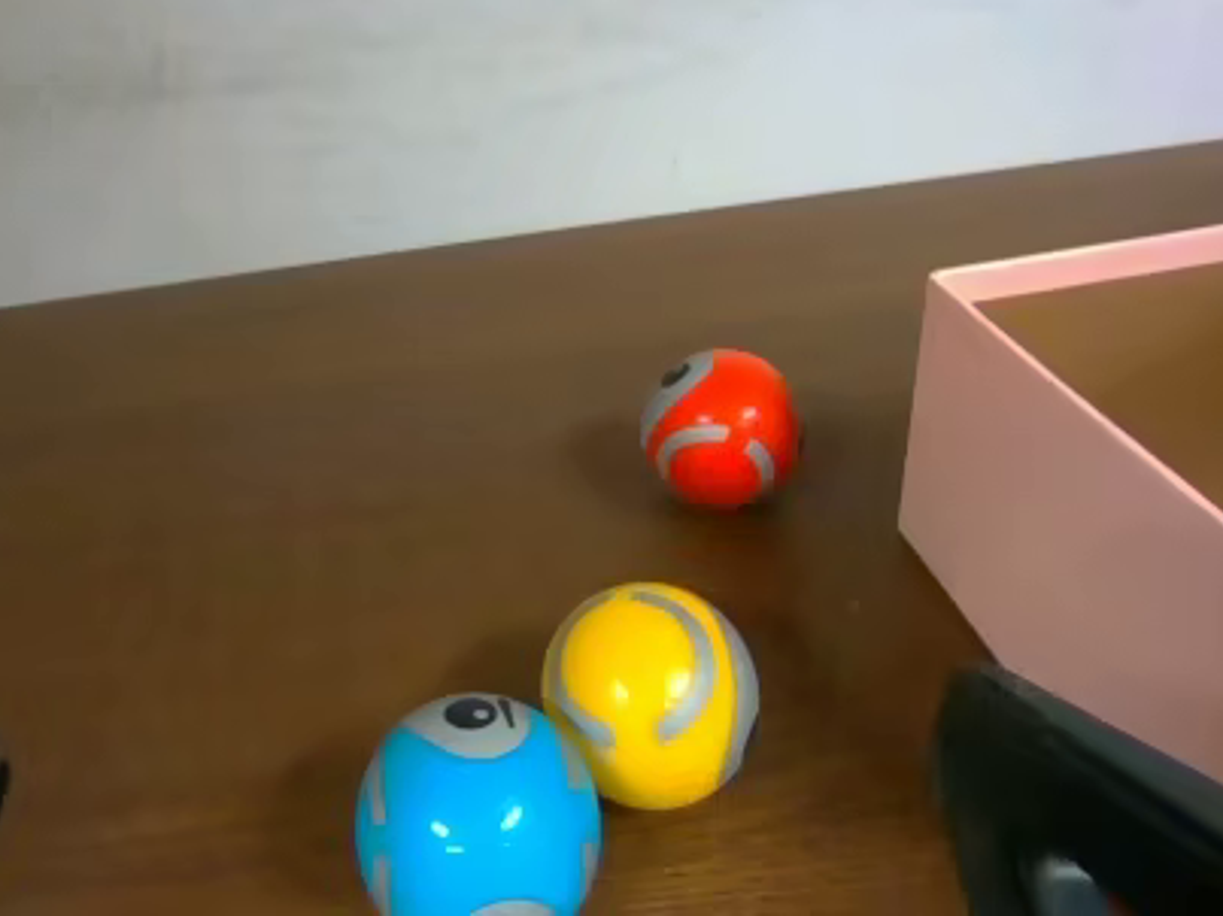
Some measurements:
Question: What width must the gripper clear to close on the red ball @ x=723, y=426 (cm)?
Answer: ~5.6 cm

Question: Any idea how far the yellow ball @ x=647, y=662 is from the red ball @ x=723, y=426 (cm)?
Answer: ~12.1 cm

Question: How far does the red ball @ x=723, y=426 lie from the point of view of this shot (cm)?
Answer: ~34.8 cm

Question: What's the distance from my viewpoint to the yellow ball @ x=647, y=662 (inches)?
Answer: ~9.8 in

